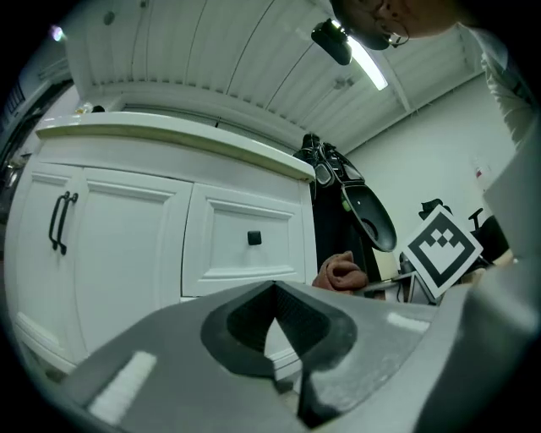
Could you check if point (x=177, y=189) is closer to the camera than 50 centimeters?
Yep
Does the gap between the lens and point (x=341, y=128) exceed 100 centimeters?
Yep
Depth of point (x=263, y=172) from the viewer?
It's roughly 35.0 centimeters from the lens.
